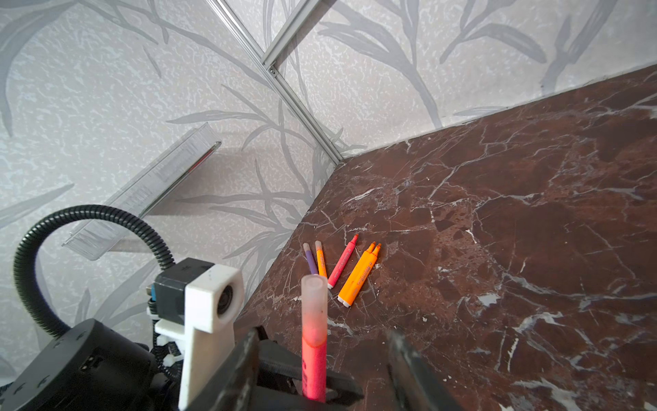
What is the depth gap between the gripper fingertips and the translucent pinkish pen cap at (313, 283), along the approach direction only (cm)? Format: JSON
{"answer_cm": 3.8}

